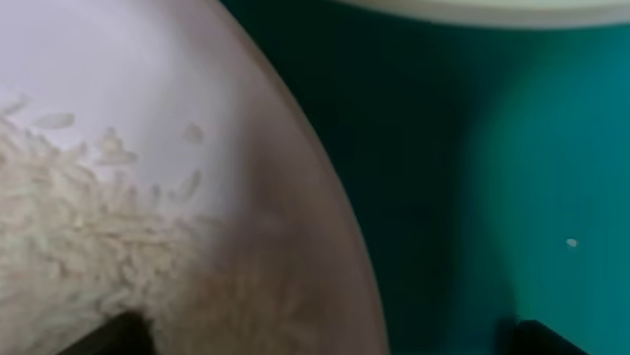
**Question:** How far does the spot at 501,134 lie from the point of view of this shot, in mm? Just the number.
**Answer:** 94

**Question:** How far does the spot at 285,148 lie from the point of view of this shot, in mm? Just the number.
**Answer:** 93

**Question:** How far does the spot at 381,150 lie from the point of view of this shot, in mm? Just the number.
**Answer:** 96

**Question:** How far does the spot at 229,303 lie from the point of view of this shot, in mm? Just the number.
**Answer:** 99

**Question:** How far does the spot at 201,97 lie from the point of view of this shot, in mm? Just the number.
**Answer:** 93

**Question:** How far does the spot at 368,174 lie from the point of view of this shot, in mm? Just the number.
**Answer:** 97

